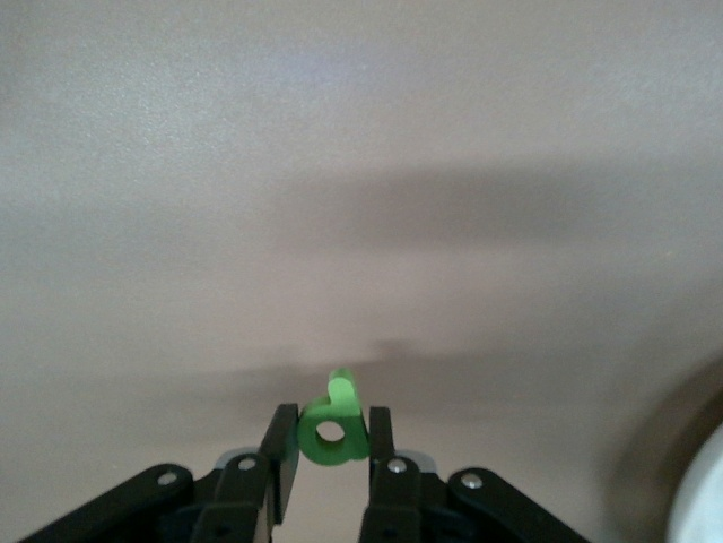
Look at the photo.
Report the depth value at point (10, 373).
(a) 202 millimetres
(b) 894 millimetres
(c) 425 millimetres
(a)
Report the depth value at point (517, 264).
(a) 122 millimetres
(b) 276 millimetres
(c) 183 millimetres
(c)
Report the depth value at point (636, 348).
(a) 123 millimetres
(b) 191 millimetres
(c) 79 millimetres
(b)
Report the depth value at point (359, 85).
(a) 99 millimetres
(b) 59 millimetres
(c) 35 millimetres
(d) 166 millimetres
(d)
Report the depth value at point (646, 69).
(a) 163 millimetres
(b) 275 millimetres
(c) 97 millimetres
(a)
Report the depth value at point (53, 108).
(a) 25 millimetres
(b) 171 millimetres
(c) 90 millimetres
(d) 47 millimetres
(b)
